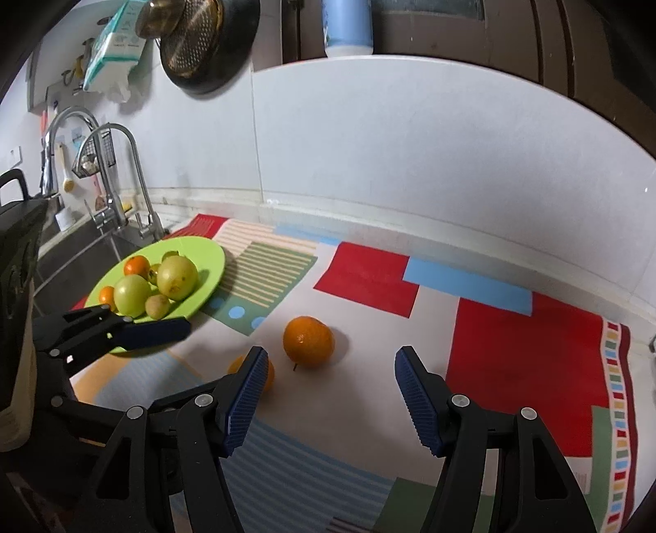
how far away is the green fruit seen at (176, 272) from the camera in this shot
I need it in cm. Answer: 22.3
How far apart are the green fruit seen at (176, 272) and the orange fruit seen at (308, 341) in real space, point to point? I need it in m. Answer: 0.158
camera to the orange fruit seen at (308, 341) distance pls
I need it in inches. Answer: 6.9
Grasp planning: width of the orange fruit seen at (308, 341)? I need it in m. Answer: 0.039
